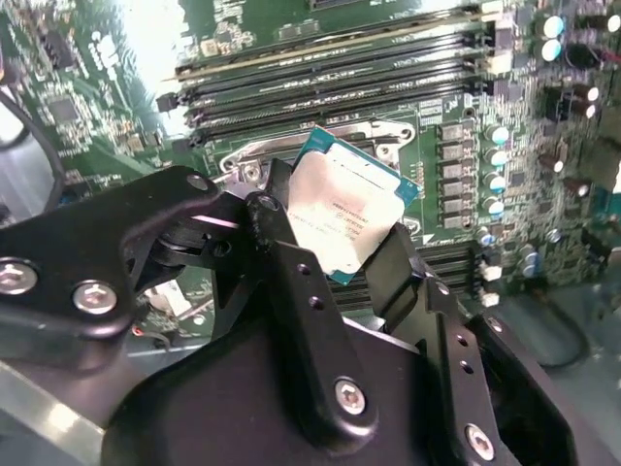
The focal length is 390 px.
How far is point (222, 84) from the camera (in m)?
0.18
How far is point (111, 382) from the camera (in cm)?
6.1
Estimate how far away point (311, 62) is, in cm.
18.0
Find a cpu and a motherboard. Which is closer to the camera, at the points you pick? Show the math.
Cpu: pixel (350, 214), depth ≈ 14.6 cm
Motherboard: pixel (87, 116), depth ≈ 19.5 cm
Comparison: 14.6 < 19.5
Closer: cpu
